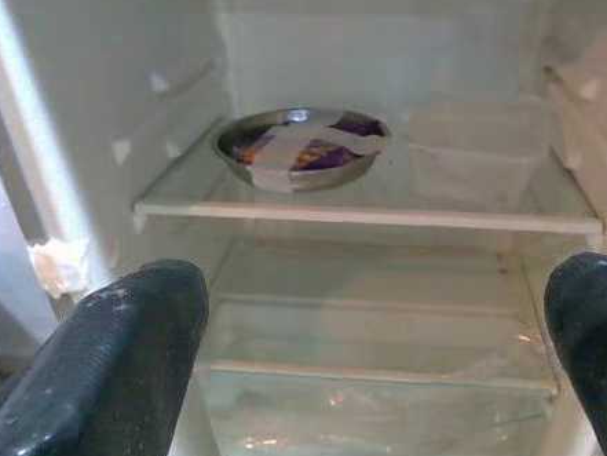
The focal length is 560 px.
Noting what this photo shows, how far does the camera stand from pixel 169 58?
1.769 feet

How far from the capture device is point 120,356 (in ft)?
0.221

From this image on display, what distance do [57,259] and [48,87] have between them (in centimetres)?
11.9

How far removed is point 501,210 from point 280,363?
29.2cm

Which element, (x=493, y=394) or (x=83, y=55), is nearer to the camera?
(x=83, y=55)

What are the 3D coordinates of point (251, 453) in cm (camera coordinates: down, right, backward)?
(25.9, -6.0, -63.6)

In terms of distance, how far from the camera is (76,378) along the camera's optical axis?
0.063 m

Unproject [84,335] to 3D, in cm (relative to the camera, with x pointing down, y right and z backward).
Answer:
(1.3, -2.7, -7.0)

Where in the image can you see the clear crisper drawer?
[370,423]

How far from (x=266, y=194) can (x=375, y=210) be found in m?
0.092

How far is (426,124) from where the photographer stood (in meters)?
0.521

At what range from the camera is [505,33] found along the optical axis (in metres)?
0.596

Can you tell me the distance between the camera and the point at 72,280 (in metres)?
0.424

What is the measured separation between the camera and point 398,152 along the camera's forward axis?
496 millimetres

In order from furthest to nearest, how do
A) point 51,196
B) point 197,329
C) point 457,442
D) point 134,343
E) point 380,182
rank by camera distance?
point 457,442 > point 380,182 > point 51,196 > point 197,329 > point 134,343

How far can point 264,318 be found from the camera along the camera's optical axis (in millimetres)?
667

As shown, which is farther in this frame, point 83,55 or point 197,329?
point 83,55

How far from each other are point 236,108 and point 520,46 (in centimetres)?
33.2

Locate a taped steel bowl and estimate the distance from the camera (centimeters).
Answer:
[300,145], 49.9 centimeters
